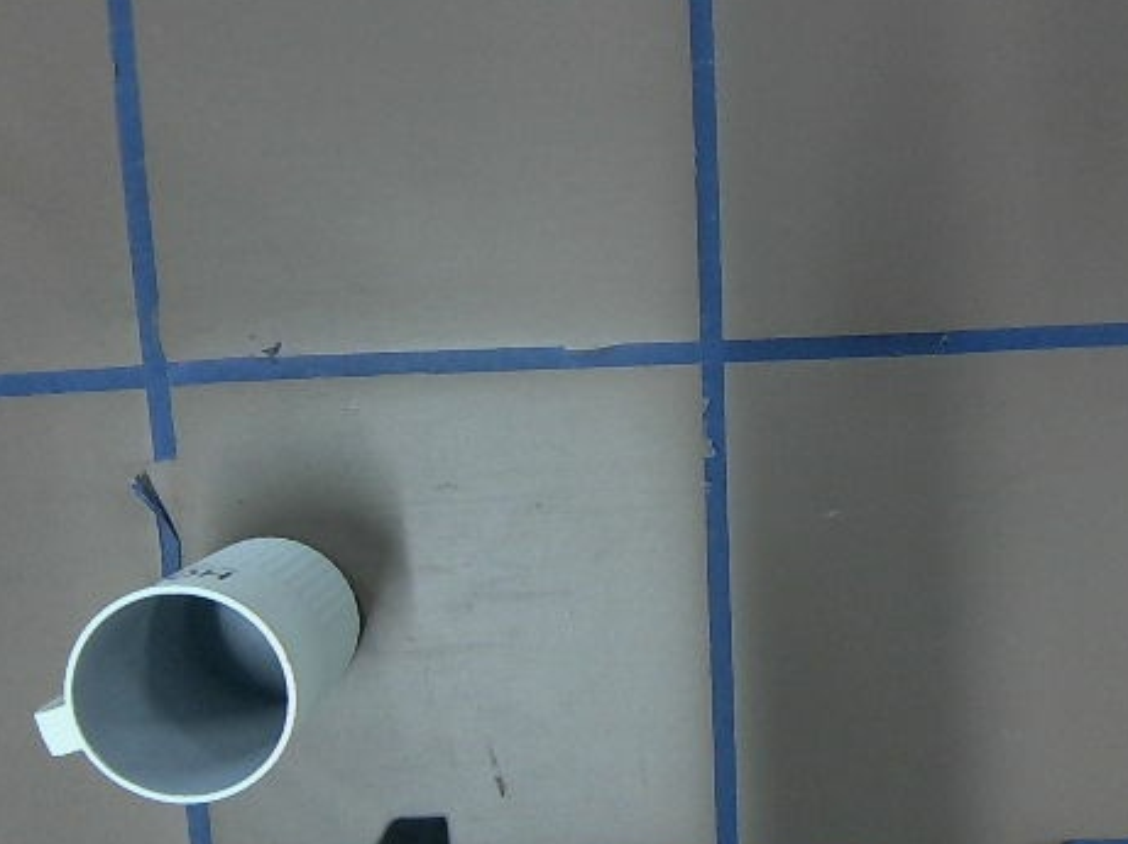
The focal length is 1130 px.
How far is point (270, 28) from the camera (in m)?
0.47
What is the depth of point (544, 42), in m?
0.47
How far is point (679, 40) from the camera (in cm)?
46.9
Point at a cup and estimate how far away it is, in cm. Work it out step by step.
Pixel: (194, 673)
Endpoints: (116, 780), (295, 542)
Span in pixels = √((295 - 116)² + (780 - 542)²) = 298 px
Physical span ≈ 11.5 cm
Depth = focal length × physical span / span in pixels = 1130 × 11.5 / 298 = 43.6 cm
